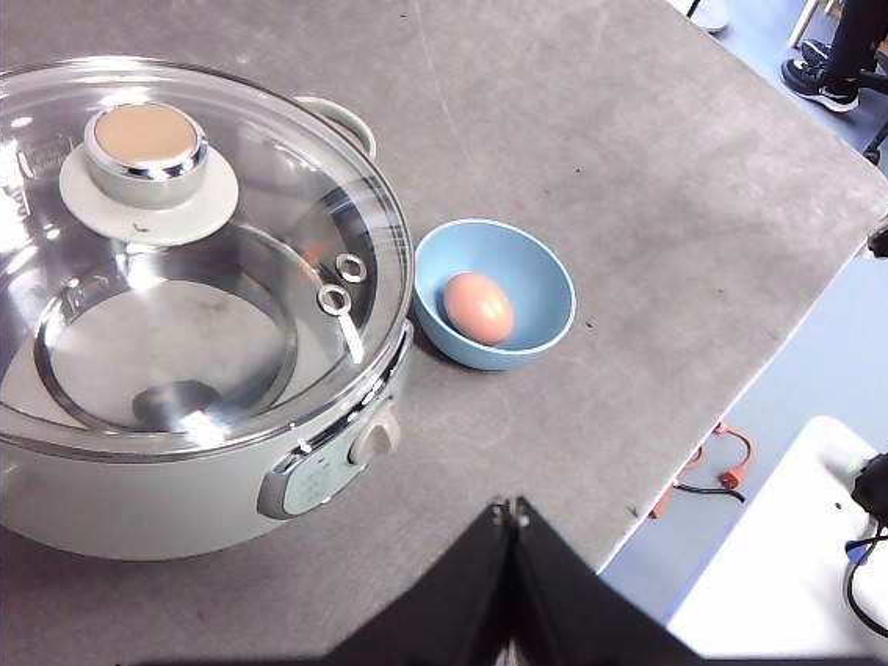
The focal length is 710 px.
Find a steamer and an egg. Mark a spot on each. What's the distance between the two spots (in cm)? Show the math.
Steamer: pixel (187, 470), depth: about 29.8 cm
Egg: pixel (480, 307), depth: about 49.9 cm
Offset in the image plane: about 14.4 cm
Depth offset = 49.9 - 29.8 = 20.1 cm
Distance = sqrt(offset in the image plane^2 + depth offset^2) = sqrt(14.4^2 + 20.1^2) = 24.7 cm
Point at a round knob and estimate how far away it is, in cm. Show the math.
Location: (146, 146)
Edges: (146, 102), (146, 206)
Span in pixels = 206 - 102 = 104 px
True span: about 4.6 cm
Depth = focal length * true span / span in pixels = 710 * 4.6 / 104 = 31.4 cm
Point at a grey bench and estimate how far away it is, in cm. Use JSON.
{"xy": [655, 173], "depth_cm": 71.1}
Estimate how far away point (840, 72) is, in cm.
253.2
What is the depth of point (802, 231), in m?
0.73
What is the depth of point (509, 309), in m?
0.52
